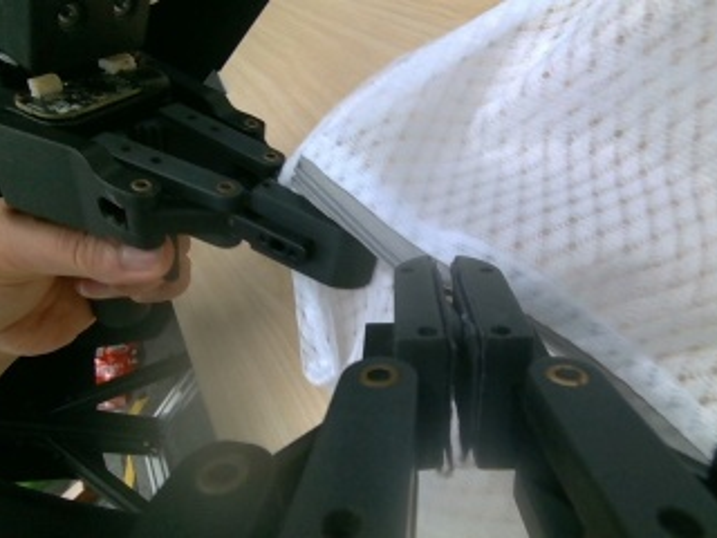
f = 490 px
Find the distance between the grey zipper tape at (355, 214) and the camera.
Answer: about 123 mm
